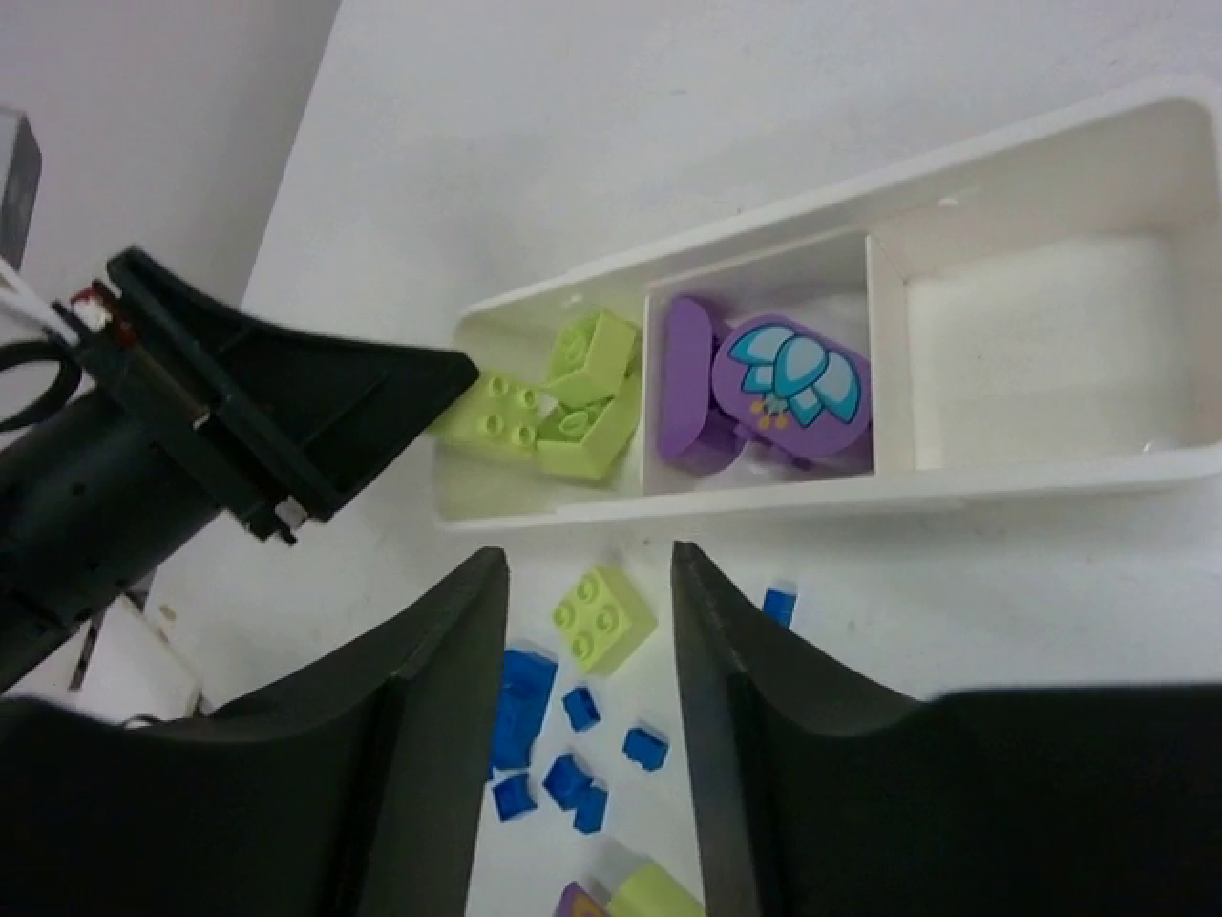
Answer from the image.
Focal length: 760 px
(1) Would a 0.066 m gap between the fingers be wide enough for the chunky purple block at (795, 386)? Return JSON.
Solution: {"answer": true}
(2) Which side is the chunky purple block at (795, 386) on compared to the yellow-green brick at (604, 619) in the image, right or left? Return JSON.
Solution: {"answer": "right"}
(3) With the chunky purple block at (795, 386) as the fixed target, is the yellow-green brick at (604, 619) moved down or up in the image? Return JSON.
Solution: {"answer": "up"}
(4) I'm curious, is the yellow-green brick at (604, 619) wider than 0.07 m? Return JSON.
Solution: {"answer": false}
